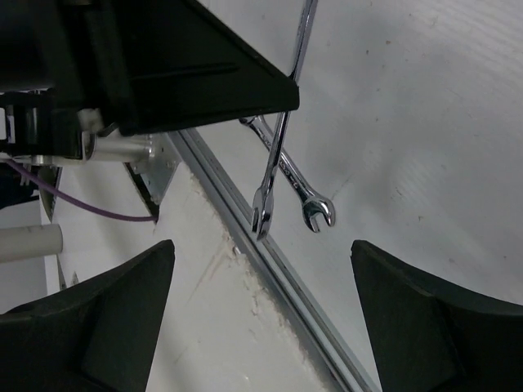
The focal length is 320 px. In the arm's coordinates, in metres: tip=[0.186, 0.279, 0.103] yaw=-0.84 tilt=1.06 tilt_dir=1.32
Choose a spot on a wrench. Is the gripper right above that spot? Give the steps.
Wrench: pixel (315, 204)
Spot straight below the gripper: (376, 226)
Offset right in the image ~ -0.053 m
Offset up in the image ~ 0.014 m
Image right, in the arm's axes = (cos(yaw), sin(yaw)) = (cos(-0.84), sin(-0.84)) = (0.667, -0.745)
Image up, in the arm's axes = (-sin(yaw), cos(yaw)) = (0.745, 0.667)
Move = offset right * image right + offset up * image up = -0.053 * (0.667, -0.745) + 0.014 * (0.745, 0.667) = (-0.025, 0.049) m
Goal = tip + move = (0.186, 0.279) + (-0.025, 0.049) = (0.161, 0.328) m
Distance to move = sqrt((-0.025)**2 + 0.049**2) = 0.055 m
Lined up (within 0.02 m)? 0.055 >= 0.02, so no
